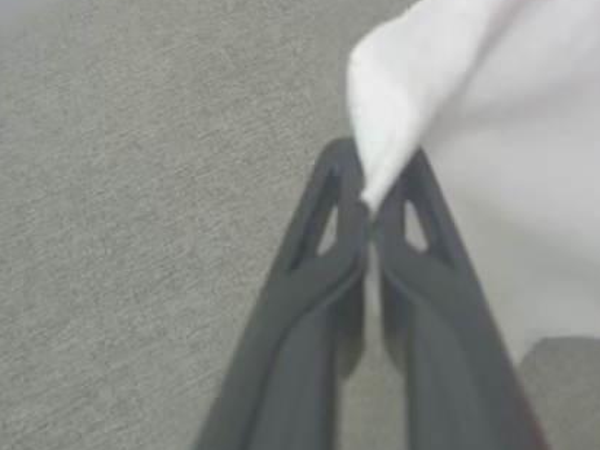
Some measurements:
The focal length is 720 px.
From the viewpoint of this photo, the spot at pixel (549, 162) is 0.12 meters away.
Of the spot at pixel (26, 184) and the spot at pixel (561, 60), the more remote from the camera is the spot at pixel (26, 184).
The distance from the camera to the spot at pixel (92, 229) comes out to 0.30 meters.
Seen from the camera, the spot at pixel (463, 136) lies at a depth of 0.11 meters.
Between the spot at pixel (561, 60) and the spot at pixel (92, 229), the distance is 0.22 meters.
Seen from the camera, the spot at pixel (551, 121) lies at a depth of 0.12 meters.
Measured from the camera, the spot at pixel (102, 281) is 0.28 meters away.
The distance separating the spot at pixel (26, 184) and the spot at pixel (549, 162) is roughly 0.25 meters.
